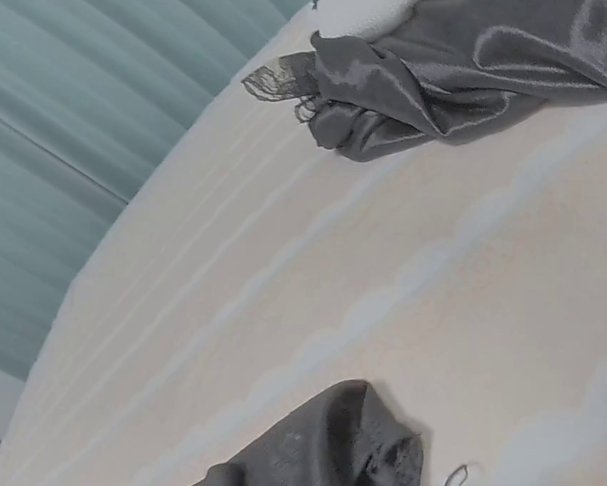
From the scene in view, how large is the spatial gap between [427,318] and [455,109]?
10.0 cm

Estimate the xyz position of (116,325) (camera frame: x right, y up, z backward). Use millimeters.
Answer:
(-230, -95, -412)

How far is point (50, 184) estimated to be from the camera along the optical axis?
144.3 centimetres

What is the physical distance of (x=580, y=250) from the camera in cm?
9.8

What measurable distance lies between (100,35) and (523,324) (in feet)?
5.221

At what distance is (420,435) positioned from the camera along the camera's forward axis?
0.096 metres

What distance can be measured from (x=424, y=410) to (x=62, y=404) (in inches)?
20.71

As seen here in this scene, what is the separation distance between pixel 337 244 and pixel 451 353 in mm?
89

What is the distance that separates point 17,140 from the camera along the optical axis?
4.294 feet

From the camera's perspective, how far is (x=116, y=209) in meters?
1.576

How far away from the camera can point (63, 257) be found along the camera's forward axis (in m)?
1.639

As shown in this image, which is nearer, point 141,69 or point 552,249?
point 552,249

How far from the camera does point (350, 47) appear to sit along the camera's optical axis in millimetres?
199

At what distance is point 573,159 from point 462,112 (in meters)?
0.057

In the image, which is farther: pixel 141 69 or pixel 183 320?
pixel 141 69

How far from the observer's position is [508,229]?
0.121 m

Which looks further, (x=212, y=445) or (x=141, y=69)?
(x=141, y=69)

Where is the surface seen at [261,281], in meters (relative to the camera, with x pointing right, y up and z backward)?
(-0.025, -0.022, -0.217)

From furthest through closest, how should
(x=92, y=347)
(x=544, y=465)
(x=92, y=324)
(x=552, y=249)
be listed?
(x=92, y=324)
(x=92, y=347)
(x=552, y=249)
(x=544, y=465)

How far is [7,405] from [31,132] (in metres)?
1.755

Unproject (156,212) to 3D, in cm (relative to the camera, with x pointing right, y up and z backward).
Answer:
(-26.3, 6.2, -64.5)

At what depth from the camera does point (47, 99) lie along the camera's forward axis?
1.267 meters

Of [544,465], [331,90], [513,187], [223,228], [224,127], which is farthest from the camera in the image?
[224,127]
